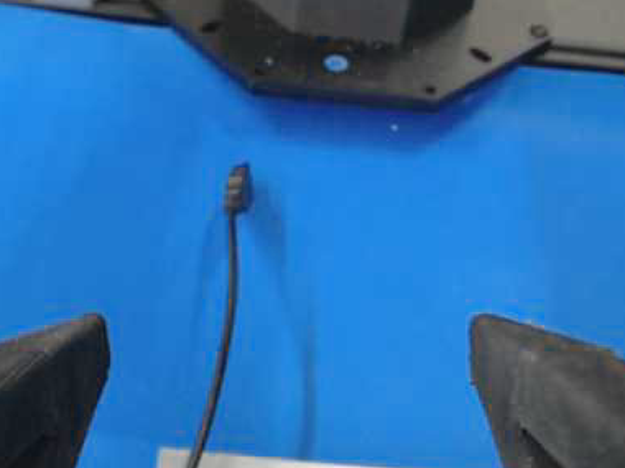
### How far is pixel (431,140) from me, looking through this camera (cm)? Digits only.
48.9

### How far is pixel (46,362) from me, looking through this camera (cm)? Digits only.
12.5

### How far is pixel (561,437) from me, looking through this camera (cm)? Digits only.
11.9

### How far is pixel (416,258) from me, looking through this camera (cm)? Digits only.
43.6

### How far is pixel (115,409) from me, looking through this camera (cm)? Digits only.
37.2

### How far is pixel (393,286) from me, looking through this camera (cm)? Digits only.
42.4

